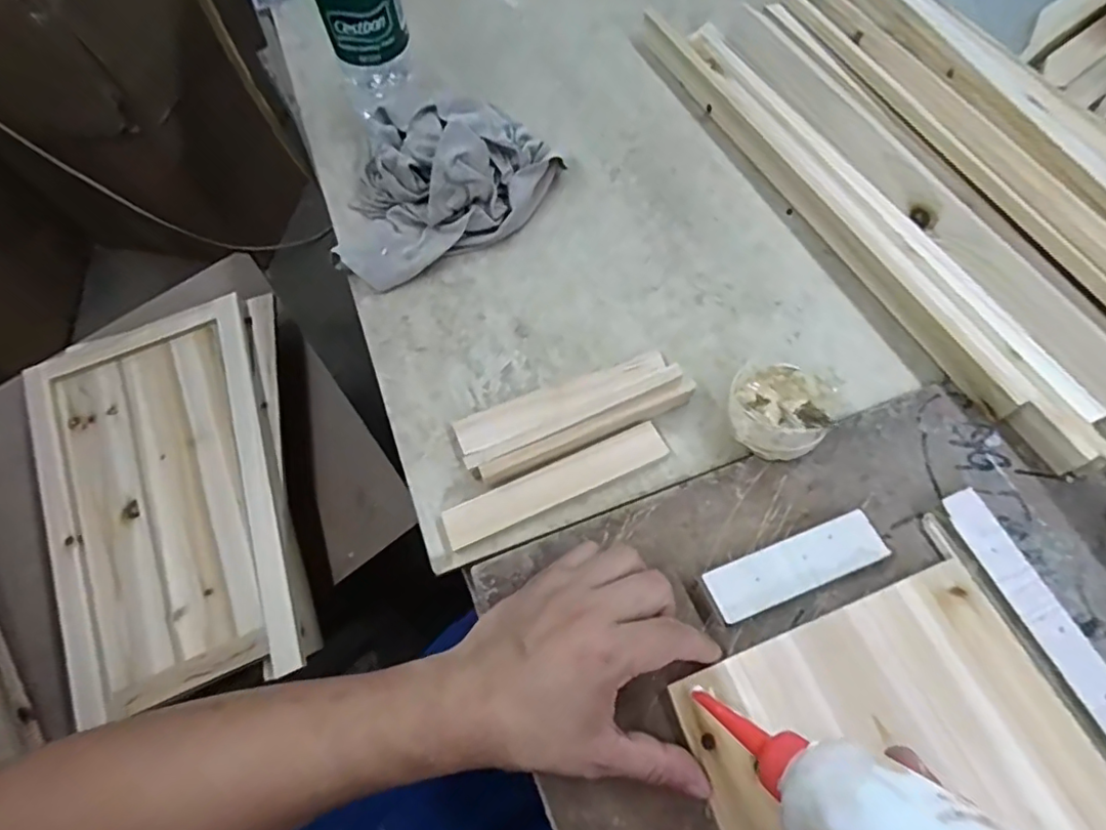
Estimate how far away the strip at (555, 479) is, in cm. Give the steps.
Edge pixels: (446, 533), (662, 436)
Real size ~ 15.9 cm
Apparent size = sqrt((662 - 446)**2 + (533 - 436)**2) = 237 px
Focal length ~ 580 px
Depth = focal length * real size / apparent size = 580 * 15.9 / 237 = 38.9 cm
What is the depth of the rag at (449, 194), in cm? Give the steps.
Edge pixels: (362, 168), (564, 168)
Real size ~ 16.3 cm
Apparent size = 564 - 362 = 202 px
Depth = focal length * real size / apparent size = 580 * 16.3 / 202 = 46.8 cm
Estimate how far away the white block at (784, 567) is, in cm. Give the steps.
Edge pixels: (713, 602), (875, 532)
Real size ~ 10.9 cm
Apparent size = sqrt((875 - 713)**2 + (602 - 532)**2) = 176 px
Depth = focal length * real size / apparent size = 580 * 10.9 / 176 = 35.9 cm
